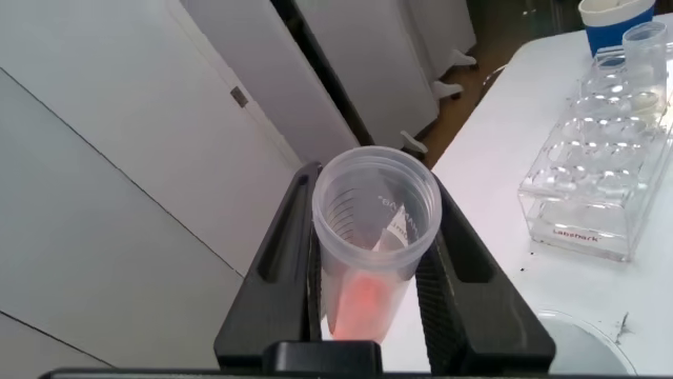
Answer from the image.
How far into the scene is point (591,55), counting from the camera, in centimetres? Answer: approx. 50.4 centimetres
Is point (231,287) set back farther from the camera than point (474,87)? Reply YES or NO. Answer: NO
Estimate the distance between the camera and point (145,358). Report lengths in centimetres. Answer: approx. 99.1 centimetres
Estimate the camera's range to point (261,23). Report lengths in centimetres. Answer: approx. 90.5 centimetres
Between point (227,271) and point (565,347), which is further from where the shot was taken? Answer: point (227,271)
Compute the norm of the vector from point (565,347) to point (227,271). Report lengths in centimetres. Answer: approx. 105.5 centimetres
